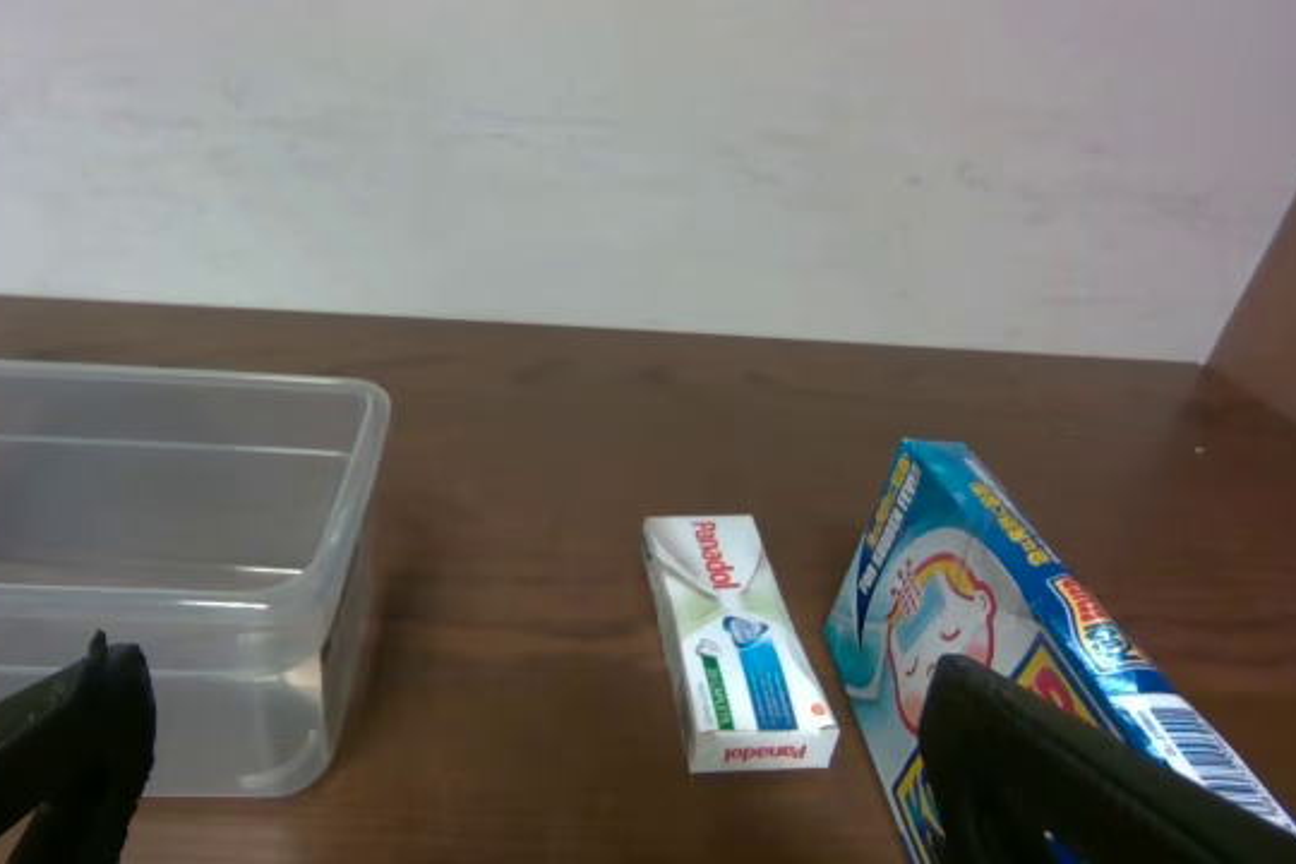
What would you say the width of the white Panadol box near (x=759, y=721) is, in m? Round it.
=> 0.05
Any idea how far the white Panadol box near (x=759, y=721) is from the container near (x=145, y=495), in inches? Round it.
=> 11
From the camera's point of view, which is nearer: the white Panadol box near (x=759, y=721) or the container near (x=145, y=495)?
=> white Panadol box
